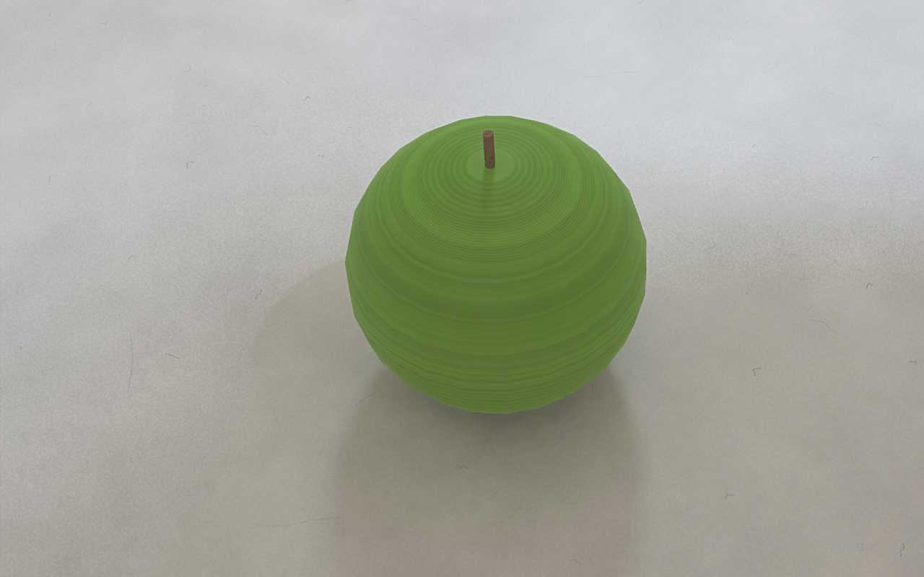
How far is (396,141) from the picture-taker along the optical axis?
43.9 cm

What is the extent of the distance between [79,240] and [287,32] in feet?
0.360

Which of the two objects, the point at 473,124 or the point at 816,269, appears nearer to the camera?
the point at 473,124

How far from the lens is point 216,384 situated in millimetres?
381

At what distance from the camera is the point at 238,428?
37.1cm

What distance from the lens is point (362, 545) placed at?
1.132ft

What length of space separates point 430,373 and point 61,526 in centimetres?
10.5

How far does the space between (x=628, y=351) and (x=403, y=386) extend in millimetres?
62

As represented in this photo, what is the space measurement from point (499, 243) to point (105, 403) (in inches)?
5.07

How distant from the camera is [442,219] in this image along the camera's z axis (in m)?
0.323

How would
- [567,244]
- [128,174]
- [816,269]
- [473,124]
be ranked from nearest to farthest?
[567,244] < [473,124] < [816,269] < [128,174]

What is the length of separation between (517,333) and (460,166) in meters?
0.042

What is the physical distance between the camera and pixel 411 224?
32.6cm

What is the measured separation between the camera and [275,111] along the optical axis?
452 mm

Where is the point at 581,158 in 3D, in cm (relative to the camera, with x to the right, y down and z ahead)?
(2.9, -3.2, 33.7)

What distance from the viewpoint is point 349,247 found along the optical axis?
1.137 feet

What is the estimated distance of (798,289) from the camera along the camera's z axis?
15.37 inches

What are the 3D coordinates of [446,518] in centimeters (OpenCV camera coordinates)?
(-0.4, 5.8, 34.9)

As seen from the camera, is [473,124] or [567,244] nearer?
[567,244]

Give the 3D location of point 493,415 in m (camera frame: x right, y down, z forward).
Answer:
(0.008, 0.034, 0.368)

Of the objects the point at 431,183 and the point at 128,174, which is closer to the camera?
the point at 431,183

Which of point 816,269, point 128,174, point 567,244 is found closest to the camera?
point 567,244

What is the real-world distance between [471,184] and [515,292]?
0.093ft
